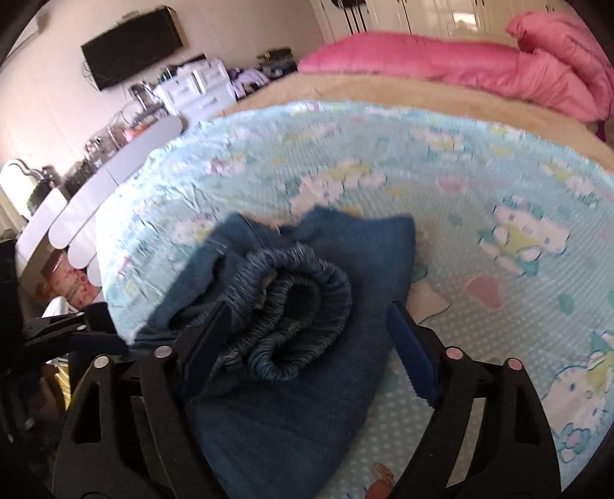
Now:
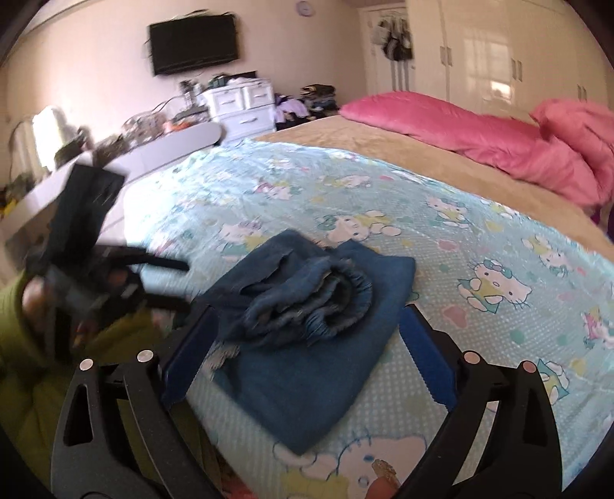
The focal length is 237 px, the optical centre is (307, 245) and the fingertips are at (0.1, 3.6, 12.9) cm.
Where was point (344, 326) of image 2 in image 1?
[312, 355]
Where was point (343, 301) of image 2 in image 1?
[310, 310]
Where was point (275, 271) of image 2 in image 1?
[211, 283]
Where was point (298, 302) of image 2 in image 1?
[234, 333]
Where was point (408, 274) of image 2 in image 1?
[404, 241]
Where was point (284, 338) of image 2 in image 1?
[226, 387]
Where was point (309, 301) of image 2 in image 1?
[253, 326]
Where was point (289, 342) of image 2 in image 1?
[235, 390]
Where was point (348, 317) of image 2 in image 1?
[319, 335]
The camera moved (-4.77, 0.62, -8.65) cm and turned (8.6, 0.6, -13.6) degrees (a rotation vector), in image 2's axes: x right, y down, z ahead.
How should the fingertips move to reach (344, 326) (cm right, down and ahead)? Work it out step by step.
Match in image 1: (312, 355)
Lens distortion: small
Without the rotation = (312, 355) rotated by (-8.6, -0.6, 13.6) degrees = (277, 399)
Disparity in y = 399 - 326 = 73 px
Pixels from centre = 399 - 245 = 154 px
Depth = (focal length * move down - pixels from centre * move ahead) / disparity = (237 * 0.62 - 154 * (-8.65)) / 73 = (146.94 - (-1332.1)) / 73 = 1479.04 / 73 = 20.3 cm
Right of the camera ~ 3.3 cm
Down from the camera ~ 7.3 cm
From the fingertips = (right, down, depth) - fingertips = (3.3, 7.3, 20.3) - (0.1, 3.6, 12.9) = (3.2, 3.7, 7.4) cm
Would closing now pinch that exact spot? no
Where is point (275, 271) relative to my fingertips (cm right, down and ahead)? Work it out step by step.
Match in image 1: (211, 283)
Lens distortion: small
Without the rotation = (211, 283) rotated by (-8.6, -0.6, 13.6) degrees = (195, 295)
Disparity in x = 195 - 275 = -80 px
Pixels from centre = 195 - 307 = -112 px
Depth = (focal length * move right - pixels from centre * move ahead) / disparity = (237 * (-4.77) - (-112) * (-8.65)) / (-80) = (-1130.49 - 968.8) / (-80) = -2099.29 / (-80) = 26.2 cm
Right of the camera = (x - centre x) * depth / focal length = (275 - 307) * 26.2 / 237 = -3.5 cm
Down from the camera = (y - centre y) * depth / focal length = (271 - 245) * 26.2 / 237 = 2.9 cm
From the fingertips = (right, down, depth) - fingertips = (-3.5, 2.9, 26.2) - (0.1, 3.6, 12.9) = (-3.6, -0.7, 13.3) cm
Would closing now pinch that exact spot? no
